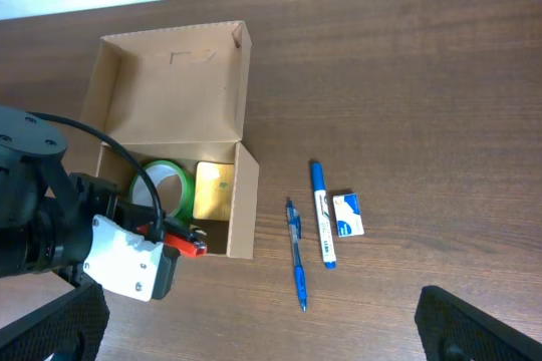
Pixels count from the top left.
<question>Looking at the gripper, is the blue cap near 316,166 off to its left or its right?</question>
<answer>I'd say right.</answer>
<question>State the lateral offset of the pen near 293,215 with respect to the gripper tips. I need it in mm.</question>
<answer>Best guess: 39 millimeters to the right.</answer>
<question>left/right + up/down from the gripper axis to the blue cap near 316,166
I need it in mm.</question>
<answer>Move 71 millimeters to the right and 98 millimeters down.</answer>
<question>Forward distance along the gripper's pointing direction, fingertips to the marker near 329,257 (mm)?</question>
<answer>263 millimeters or so.</answer>
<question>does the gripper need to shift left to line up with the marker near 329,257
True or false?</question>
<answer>false</answer>
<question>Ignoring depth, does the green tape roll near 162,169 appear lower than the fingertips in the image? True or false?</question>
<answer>False.</answer>
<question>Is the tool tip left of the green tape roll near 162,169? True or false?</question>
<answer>false</answer>
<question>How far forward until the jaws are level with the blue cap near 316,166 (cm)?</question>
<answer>Still 34.1 centimeters.</answer>
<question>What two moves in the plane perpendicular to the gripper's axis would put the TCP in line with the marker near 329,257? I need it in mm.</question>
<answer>In the tool frame, pointing the fingers straight at the marker near 329,257 calls for a shift of 83 millimeters to the right and 190 millimeters down.</answer>
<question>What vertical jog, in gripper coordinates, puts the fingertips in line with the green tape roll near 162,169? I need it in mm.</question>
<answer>It's 112 millimeters down in the gripper's frame.</answer>
